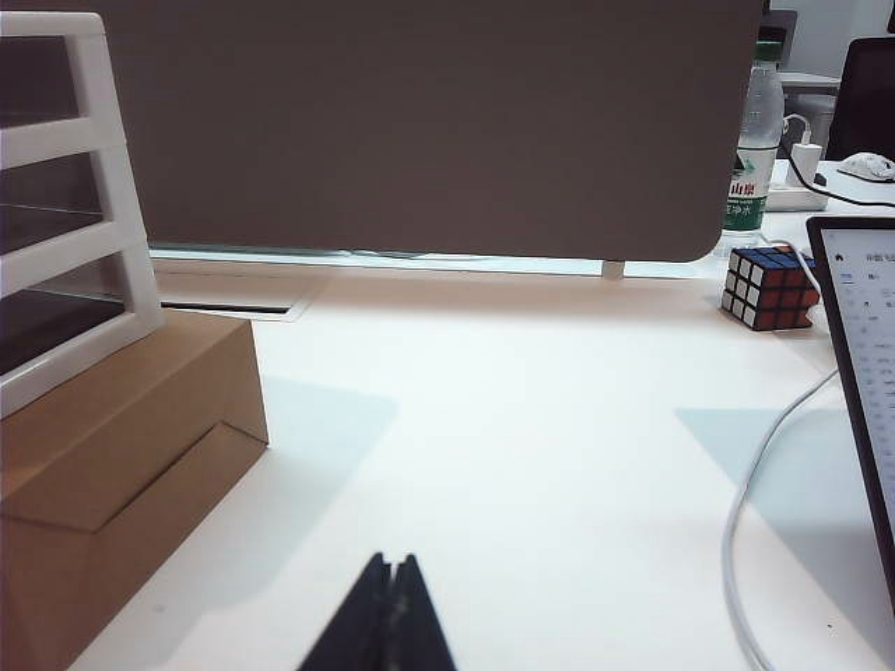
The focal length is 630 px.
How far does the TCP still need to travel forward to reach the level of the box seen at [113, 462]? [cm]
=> 14.4 centimeters
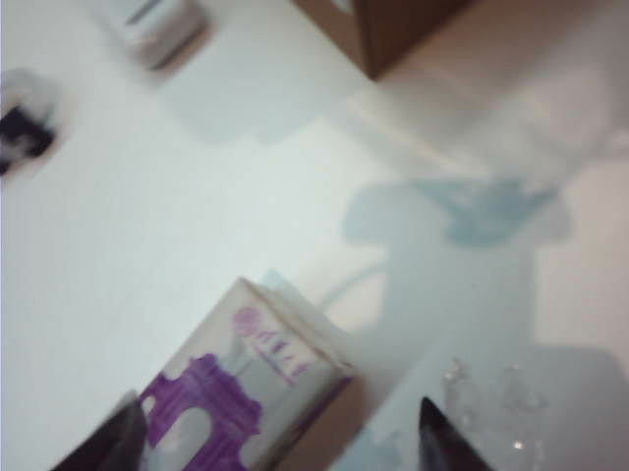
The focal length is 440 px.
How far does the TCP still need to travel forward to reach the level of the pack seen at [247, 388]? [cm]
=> 3.8 centimeters
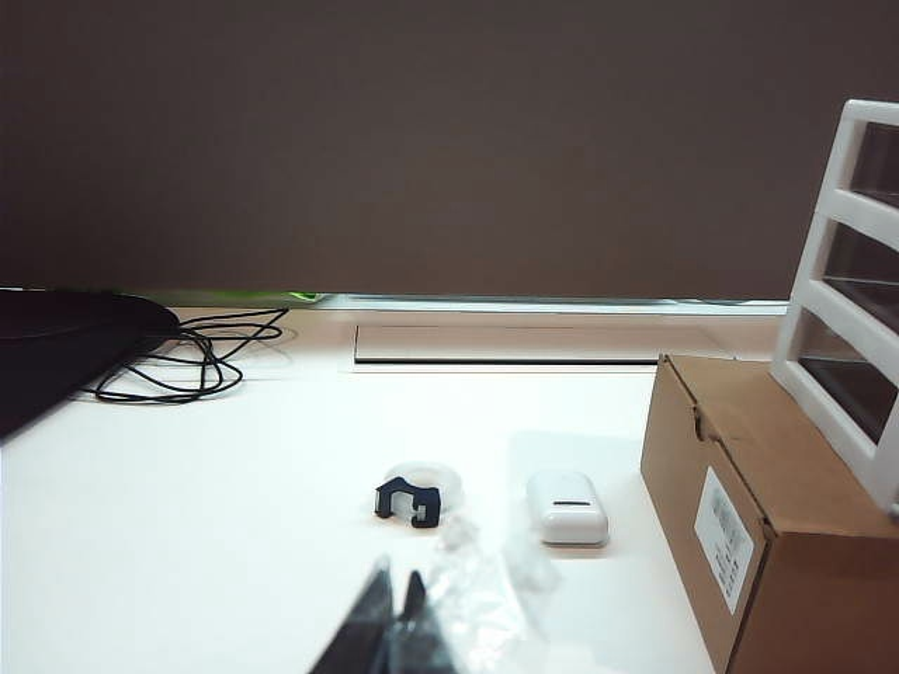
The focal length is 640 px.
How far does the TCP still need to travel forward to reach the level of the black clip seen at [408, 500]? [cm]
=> 22.5 centimeters
